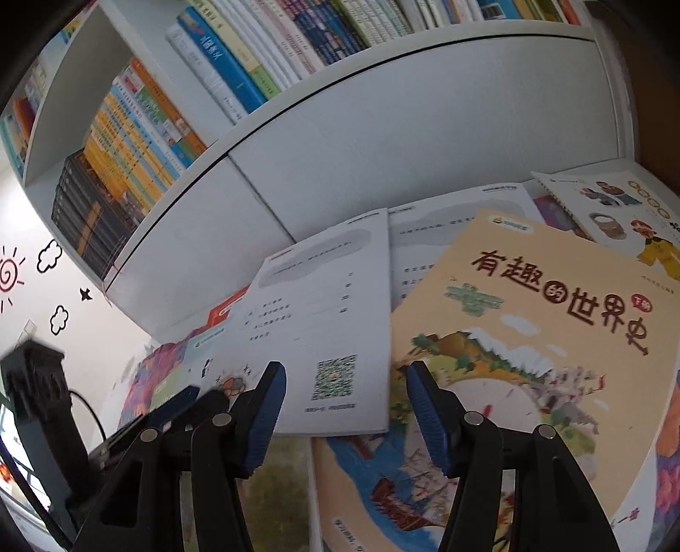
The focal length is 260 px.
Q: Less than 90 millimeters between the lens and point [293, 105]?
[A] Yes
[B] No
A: B
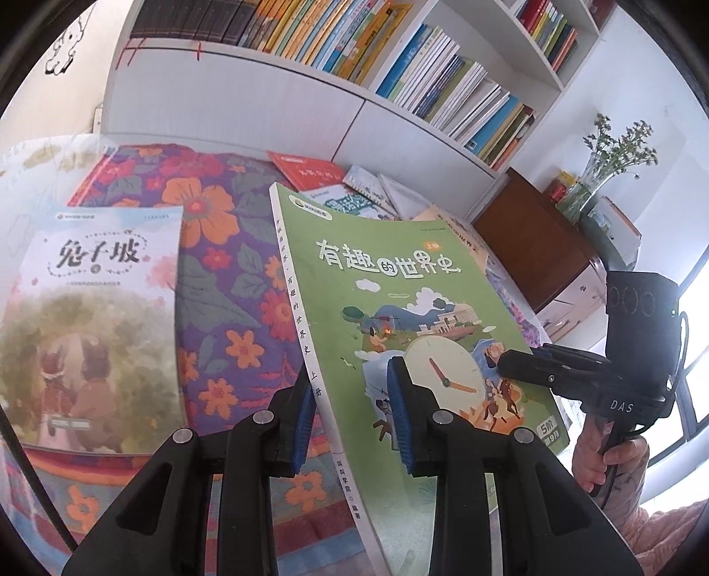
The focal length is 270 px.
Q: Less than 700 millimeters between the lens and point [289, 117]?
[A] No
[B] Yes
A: B
